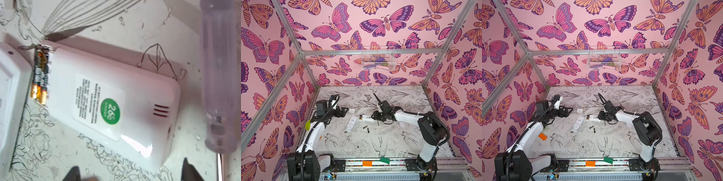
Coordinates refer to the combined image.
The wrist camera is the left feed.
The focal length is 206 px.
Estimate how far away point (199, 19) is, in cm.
11.5
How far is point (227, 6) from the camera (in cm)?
10.3
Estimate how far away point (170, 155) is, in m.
0.132
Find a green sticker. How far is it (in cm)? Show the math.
Location: (110, 103)
Endpoints: (106, 99), (114, 124)
Apparent size = √((114 − 106)² + (124 − 99)²) = 26 px
Physical size ≈ 1.6 cm
Depth = focal length × physical size ÷ apparent size = 206 × 1.6 ÷ 26 = 12.7 cm
